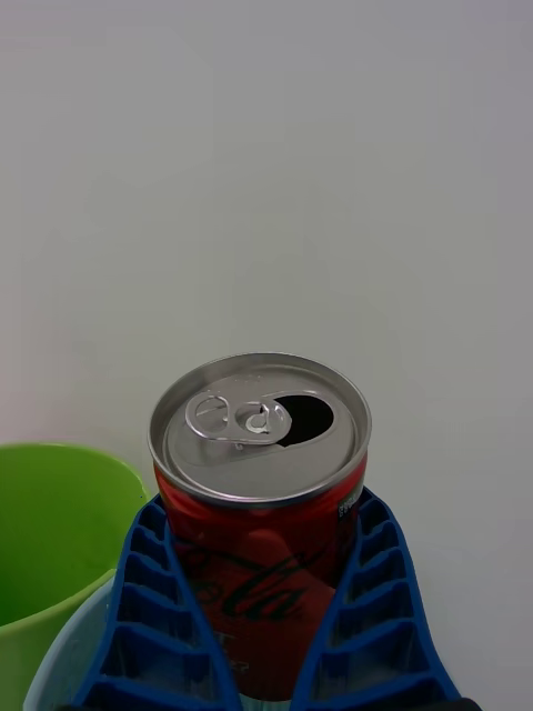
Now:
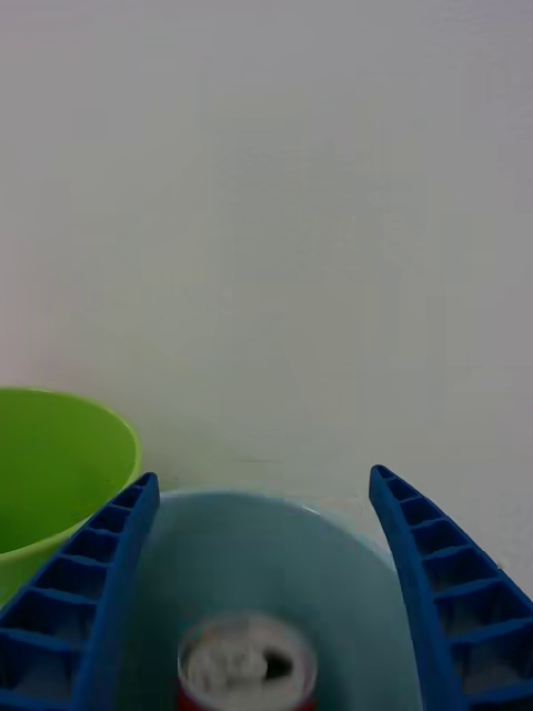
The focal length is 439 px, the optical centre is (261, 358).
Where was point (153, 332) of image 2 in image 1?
[159, 378]
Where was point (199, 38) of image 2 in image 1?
[189, 103]
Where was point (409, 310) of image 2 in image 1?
[405, 347]
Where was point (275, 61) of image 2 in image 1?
[261, 120]
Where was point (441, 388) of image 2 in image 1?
[442, 421]
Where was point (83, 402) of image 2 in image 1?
[94, 454]
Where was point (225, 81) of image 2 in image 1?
[215, 140]
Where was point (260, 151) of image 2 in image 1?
[252, 203]
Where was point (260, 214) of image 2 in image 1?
[255, 262]
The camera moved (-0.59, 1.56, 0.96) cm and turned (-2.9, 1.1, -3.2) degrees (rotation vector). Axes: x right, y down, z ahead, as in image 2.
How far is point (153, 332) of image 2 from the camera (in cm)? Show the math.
In image 1: (159, 378)
Lens distortion: small
Corrected for the turn = (159, 378) rotated by (2.9, -1.1, 3.2) degrees = (150, 350)
Disparity in y = 350 - 332 = 18 px
Pixels from centre = 350 - 358 = -8 px
Depth = (focal length * move down - pixels from centre * move ahead) / disparity = (439 * 1.56 - (-8) * 0.96) / 18 = (684.84 - (-7.68)) / 18 = 692.52 / 18 = 38.5 cm
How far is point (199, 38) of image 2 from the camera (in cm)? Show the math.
In image 1: (189, 103)
Lens distortion: too large to triangulate
Estimated depth ~ 31.1 cm
